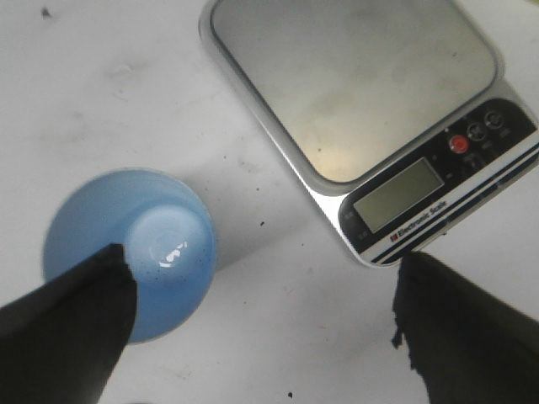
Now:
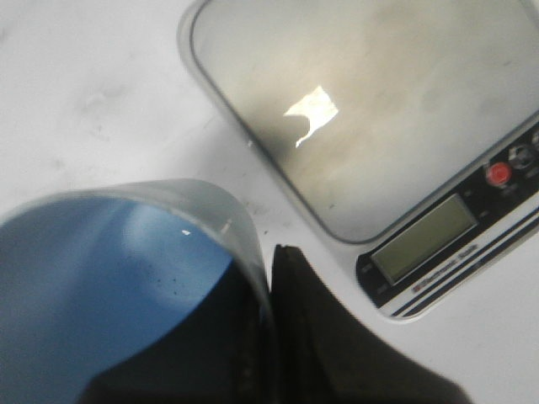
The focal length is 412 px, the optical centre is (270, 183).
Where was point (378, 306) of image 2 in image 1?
[359, 252]
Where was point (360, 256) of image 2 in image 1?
[343, 202]
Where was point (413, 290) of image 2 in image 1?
[392, 239]
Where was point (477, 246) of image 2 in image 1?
[445, 203]
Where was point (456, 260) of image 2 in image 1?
[428, 214]
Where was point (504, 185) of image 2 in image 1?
[464, 153]
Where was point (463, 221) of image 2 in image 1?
[432, 181]
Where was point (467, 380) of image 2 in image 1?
hidden
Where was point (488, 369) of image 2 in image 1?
hidden
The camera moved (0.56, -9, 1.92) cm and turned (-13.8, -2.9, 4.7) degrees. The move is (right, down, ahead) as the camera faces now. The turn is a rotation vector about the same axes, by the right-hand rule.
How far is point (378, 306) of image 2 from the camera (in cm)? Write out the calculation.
In image 1: (359, 252)
Lens distortion: small
Without the rotation = (359, 252) rotated by (13.8, 2.9, -4.7) degrees = (382, 144)
Shift in y = 144 − 306 = -162 px
Pixels from centre = 144 − 183 = -39 px
Depth = (focal length × move down − pixels from centre × move ahead) ÷ shift = (412 × (-9) − (-39) × 1.92) ÷ (-162) = (-3708 − (-74.88)) ÷ (-162) = -3633.12 ÷ (-162) = 22.4 cm
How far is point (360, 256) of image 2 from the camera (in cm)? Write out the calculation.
In image 1: (343, 202)
Lens distortion: small
Without the rotation = (343, 202) rotated by (13.8, 2.9, -4.7) degrees = (364, 94)
Shift in y = 94 − 256 = -162 px
Pixels from centre = 94 − 183 = -89 px
Depth = (focal length × move down − pixels from centre × move ahead) ÷ shift = (412 × (-9) − (-89) × 1.92) ÷ (-162) = (-3708 − (-170.88)) ÷ (-162) = -3537.12 ÷ (-162) = 21.8 cm
